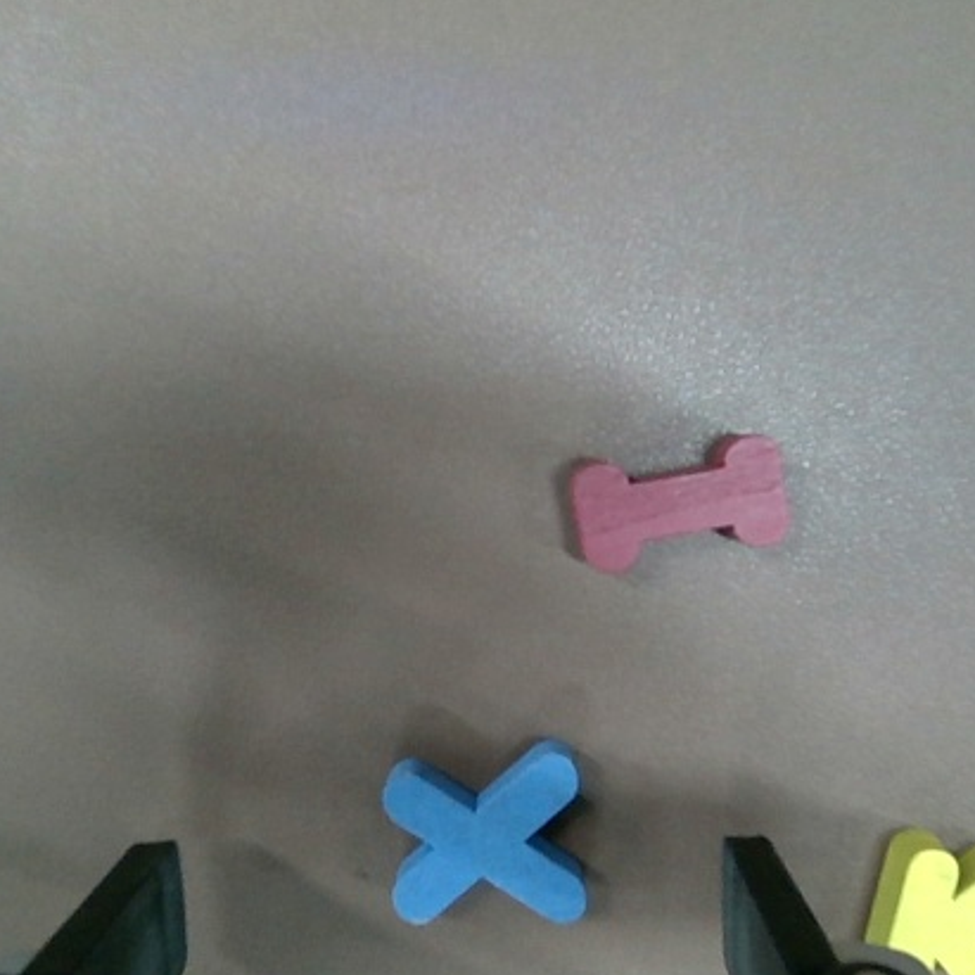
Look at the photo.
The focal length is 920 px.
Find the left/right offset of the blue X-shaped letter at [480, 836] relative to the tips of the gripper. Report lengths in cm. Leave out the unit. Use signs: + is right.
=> 0.5
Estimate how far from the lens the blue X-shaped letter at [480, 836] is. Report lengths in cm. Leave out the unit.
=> 14.6
